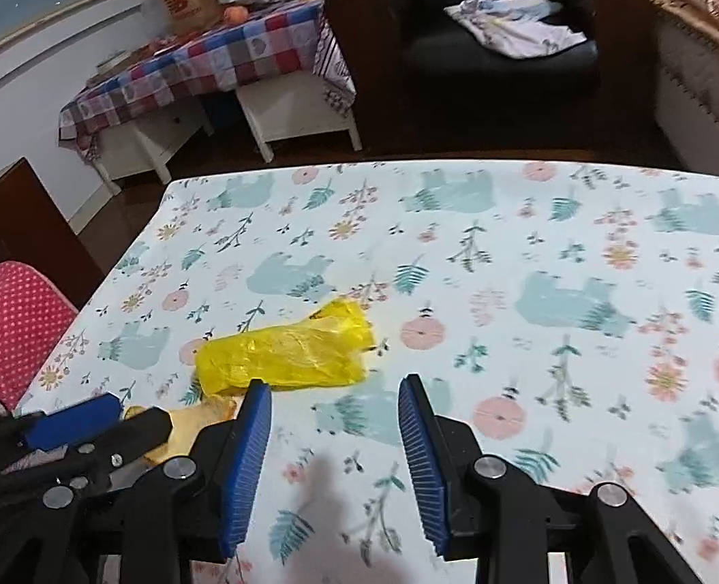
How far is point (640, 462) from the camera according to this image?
0.138 meters

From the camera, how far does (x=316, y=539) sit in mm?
154

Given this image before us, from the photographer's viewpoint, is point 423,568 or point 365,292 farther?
point 365,292

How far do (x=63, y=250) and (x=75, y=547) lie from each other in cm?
104.8

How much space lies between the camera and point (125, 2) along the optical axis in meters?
1.553

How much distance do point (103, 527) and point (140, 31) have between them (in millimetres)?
2440

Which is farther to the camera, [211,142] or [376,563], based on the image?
[211,142]

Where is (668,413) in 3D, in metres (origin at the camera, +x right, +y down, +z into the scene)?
(0.141, 0.056, 0.147)

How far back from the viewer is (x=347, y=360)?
20.2 cm

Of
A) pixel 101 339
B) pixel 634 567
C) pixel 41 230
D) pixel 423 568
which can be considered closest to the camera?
pixel 634 567

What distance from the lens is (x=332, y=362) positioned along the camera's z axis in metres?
0.205

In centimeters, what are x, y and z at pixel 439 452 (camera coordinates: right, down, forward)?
(1.8, 3.5, 8.7)

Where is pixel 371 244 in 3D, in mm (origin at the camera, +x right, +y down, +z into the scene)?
(8, -31, 272)

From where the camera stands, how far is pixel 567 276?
215mm

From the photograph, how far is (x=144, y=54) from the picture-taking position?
138.5 cm

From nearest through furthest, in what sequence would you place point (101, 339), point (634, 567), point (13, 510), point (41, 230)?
point (634, 567) → point (13, 510) → point (101, 339) → point (41, 230)

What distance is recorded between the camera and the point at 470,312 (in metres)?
0.216

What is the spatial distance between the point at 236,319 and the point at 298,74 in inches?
45.70

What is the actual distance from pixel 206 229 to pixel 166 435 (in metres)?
0.206

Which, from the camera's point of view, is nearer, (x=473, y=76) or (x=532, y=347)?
(x=532, y=347)

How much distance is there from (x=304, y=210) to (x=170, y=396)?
0.169 m

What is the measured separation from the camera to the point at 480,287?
0.742 ft

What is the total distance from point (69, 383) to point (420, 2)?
4.892 feet
